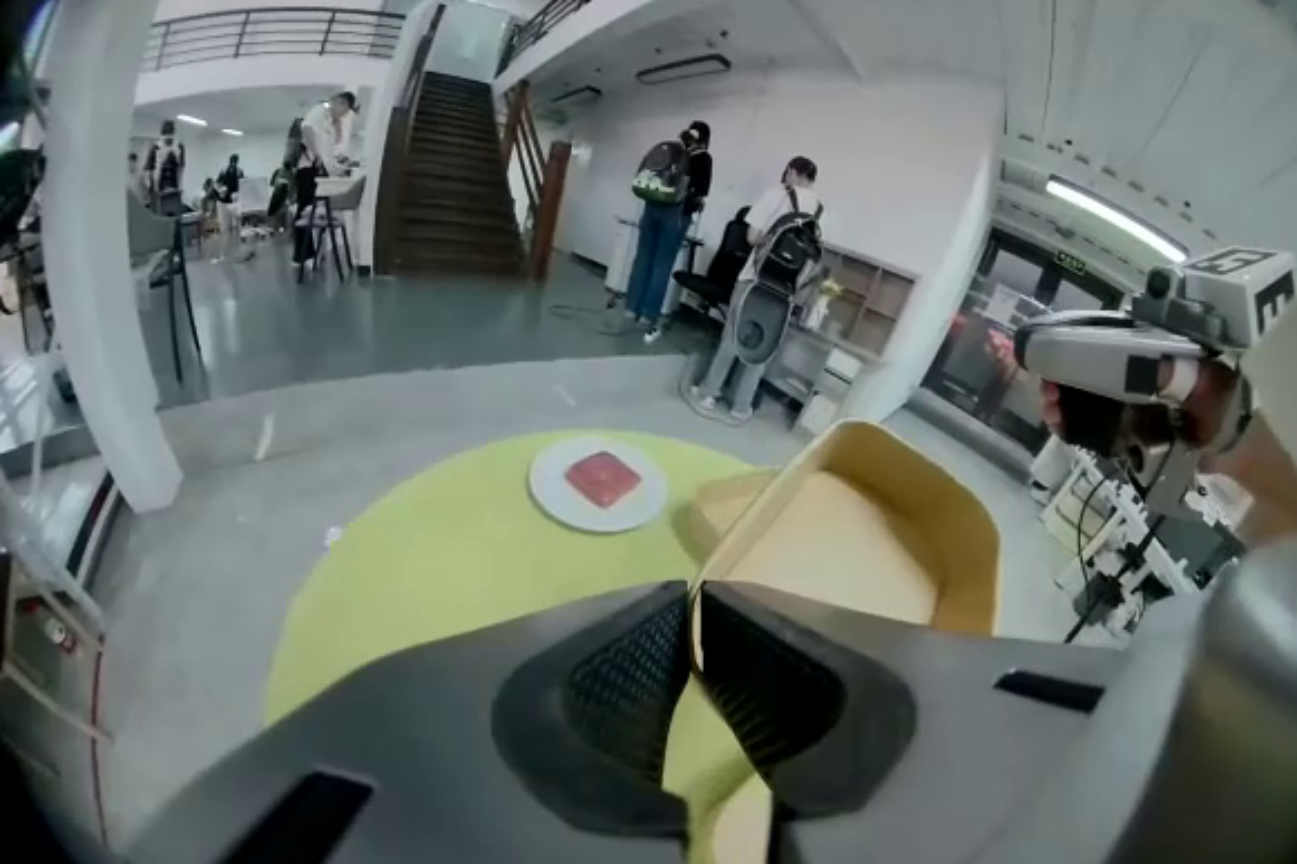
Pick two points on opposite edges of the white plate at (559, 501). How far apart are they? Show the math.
Real span ≈ 14.9 cm
Edge pixels: (530, 484), (666, 484)
Span in pixels = 666 - 530 = 136 px
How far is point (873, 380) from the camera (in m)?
2.095
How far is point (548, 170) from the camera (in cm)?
240.7
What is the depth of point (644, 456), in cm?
42.0
